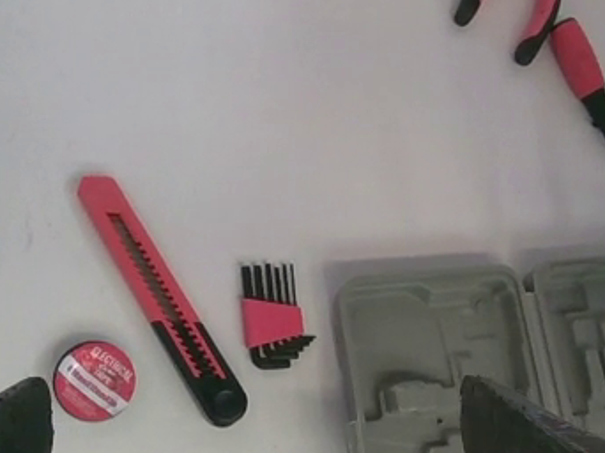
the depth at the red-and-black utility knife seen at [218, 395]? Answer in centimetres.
37.0
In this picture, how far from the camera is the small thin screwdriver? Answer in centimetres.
48.3
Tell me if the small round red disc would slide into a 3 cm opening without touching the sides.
No.
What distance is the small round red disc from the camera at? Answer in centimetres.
36.1
